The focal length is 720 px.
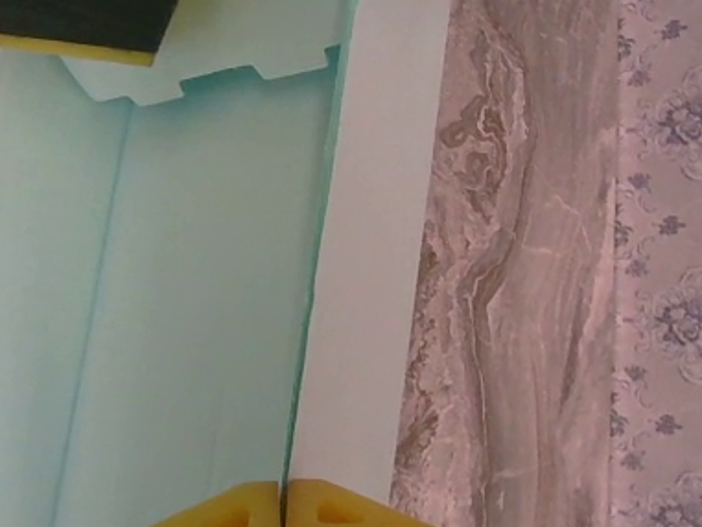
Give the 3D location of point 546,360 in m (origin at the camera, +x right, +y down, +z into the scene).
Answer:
(0.095, 0.048, 0.369)

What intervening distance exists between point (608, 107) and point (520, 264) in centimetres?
12.7

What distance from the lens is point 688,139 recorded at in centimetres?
43.5

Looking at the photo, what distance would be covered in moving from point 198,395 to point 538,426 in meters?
0.25

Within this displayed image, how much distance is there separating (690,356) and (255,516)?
0.41 meters

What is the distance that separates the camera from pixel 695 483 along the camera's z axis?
1.405 ft

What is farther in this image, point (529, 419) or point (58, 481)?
point (529, 419)

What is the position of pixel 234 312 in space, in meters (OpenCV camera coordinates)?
(-0.024, 0.010, 0.146)

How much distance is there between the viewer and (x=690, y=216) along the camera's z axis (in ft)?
1.42

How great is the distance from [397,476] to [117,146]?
172 mm

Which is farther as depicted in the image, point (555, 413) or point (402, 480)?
point (555, 413)

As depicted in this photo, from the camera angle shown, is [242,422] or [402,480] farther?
[402,480]

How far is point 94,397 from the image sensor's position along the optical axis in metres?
0.18

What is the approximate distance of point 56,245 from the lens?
0.596ft

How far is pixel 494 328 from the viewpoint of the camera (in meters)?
0.33

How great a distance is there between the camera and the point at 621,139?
1.504ft

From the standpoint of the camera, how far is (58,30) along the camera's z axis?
0.386 ft
